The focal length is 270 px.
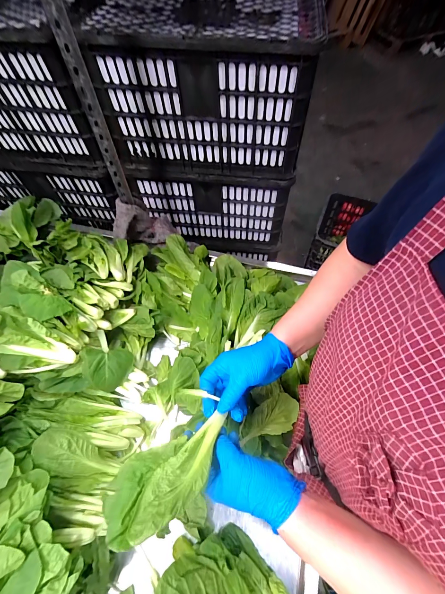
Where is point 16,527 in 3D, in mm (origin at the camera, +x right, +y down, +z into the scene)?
(-255, 287, 321)

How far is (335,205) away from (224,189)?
0.66m

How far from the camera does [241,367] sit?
36.5 centimetres

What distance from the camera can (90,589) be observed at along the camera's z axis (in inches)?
15.14

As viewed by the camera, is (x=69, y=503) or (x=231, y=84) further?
(x=231, y=84)

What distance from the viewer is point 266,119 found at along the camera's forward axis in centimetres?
62.6

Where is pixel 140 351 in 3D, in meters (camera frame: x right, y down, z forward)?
(-0.174, 0.121, 0.576)

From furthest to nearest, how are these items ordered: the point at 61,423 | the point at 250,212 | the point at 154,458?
1. the point at 250,212
2. the point at 61,423
3. the point at 154,458

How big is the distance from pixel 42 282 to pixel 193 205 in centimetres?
48.8

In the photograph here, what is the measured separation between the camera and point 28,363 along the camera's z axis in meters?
0.48

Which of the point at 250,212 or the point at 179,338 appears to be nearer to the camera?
the point at 179,338

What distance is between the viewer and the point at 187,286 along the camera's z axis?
642 millimetres

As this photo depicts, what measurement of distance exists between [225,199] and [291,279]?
0.32 meters

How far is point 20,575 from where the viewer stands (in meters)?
0.29

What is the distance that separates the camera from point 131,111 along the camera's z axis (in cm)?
66.1

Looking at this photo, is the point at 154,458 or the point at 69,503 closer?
the point at 154,458

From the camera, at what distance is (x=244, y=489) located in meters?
0.28

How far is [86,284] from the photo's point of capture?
552mm

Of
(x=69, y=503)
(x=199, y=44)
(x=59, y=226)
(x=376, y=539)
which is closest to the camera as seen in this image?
(x=376, y=539)

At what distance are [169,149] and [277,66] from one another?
0.30 meters

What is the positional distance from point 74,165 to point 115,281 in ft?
1.38

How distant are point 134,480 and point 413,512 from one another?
26.8 cm

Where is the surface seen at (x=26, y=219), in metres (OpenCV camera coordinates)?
(-0.479, -0.183, 0.710)
